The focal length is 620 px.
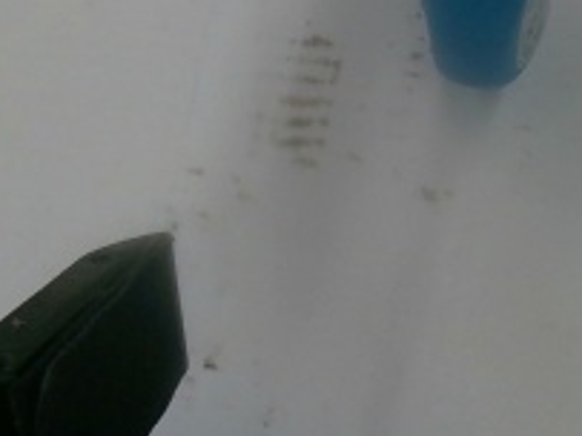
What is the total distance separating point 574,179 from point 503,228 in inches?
1.74

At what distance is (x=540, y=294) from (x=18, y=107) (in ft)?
0.998

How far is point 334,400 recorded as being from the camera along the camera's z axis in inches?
12.40

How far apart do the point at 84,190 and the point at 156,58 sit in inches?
3.25

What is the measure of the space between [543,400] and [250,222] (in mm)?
176

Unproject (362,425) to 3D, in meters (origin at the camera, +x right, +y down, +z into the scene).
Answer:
(0.037, 0.105, 0.310)

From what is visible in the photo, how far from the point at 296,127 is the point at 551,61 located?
5.46 inches

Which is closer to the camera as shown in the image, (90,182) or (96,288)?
(96,288)

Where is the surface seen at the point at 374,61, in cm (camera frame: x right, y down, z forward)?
(4.5, -8.3, 33.3)

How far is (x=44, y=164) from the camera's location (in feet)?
1.218

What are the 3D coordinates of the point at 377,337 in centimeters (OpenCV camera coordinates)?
(4.4, 6.1, 31.4)

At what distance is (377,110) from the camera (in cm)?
32.9

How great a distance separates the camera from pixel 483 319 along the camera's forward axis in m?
0.302

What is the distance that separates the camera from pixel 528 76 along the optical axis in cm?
31.2

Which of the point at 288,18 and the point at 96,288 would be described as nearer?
the point at 96,288

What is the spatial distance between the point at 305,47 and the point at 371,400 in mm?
190

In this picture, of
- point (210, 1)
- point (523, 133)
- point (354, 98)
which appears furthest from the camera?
point (210, 1)

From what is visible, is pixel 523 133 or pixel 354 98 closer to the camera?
pixel 523 133

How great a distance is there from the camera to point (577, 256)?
295 millimetres

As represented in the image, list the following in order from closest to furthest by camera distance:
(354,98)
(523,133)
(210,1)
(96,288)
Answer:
(96,288)
(523,133)
(354,98)
(210,1)

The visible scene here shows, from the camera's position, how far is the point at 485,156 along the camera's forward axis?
1.024 feet

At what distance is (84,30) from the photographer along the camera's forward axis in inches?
14.82

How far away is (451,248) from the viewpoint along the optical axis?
310mm
